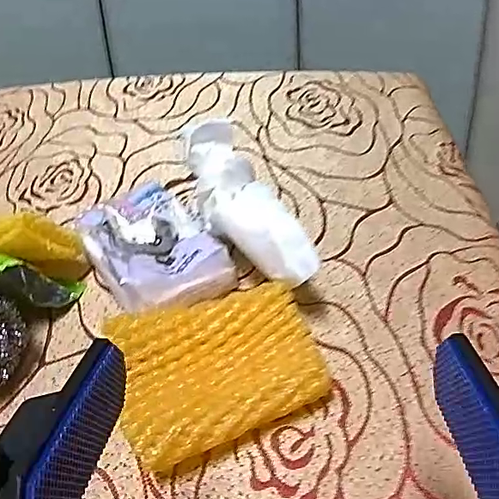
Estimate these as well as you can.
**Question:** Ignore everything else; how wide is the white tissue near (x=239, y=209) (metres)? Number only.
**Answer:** 0.033

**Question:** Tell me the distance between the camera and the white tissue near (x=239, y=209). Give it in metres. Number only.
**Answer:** 0.226

